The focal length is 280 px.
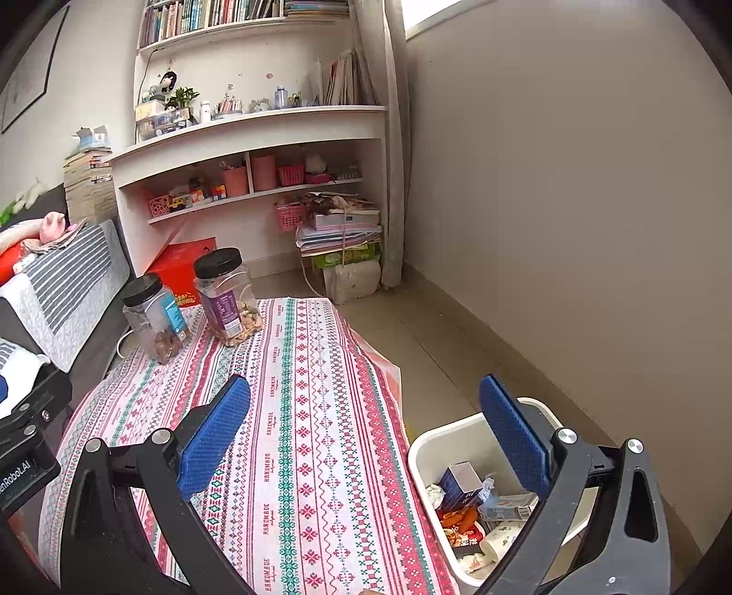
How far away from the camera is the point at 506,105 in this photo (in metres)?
0.51

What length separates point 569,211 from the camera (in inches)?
18.08

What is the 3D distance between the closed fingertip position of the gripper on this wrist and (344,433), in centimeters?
24.5

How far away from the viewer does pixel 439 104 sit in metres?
0.74

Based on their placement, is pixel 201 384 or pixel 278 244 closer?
pixel 201 384

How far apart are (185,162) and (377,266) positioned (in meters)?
0.80

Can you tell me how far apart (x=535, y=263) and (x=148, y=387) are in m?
0.86

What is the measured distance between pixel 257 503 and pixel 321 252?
863mm

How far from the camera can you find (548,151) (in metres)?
0.46

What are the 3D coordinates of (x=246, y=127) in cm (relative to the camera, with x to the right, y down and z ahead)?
(-37.1, -53.0, 69.6)

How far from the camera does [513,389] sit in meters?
0.66

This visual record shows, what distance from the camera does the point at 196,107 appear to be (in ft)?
2.82

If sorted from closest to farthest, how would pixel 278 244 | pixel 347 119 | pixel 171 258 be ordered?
1. pixel 347 119
2. pixel 171 258
3. pixel 278 244

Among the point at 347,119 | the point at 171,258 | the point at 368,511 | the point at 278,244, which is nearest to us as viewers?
the point at 368,511

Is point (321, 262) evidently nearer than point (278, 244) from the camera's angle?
Yes

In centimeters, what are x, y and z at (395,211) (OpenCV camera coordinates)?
(10.8, -32.2, 99.7)

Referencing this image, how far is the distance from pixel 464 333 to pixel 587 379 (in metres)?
0.47

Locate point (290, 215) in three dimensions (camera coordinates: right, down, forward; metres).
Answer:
(-0.321, -0.350, 1.124)

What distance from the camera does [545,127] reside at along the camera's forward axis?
0.44 meters

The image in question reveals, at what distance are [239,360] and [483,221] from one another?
27.40 inches

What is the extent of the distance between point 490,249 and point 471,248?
0.08 meters

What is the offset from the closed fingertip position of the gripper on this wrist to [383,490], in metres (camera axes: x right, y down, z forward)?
(0.018, 0.175, 0.130)

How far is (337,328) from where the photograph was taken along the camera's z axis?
549mm

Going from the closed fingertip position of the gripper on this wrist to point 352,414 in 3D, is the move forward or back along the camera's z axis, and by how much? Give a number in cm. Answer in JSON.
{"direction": "forward", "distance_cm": 22.9}

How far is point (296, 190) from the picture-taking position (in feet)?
3.92

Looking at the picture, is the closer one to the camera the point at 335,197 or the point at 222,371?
the point at 222,371

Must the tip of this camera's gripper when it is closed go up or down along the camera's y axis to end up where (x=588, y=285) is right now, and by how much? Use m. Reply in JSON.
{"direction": "up", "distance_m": 0.065}
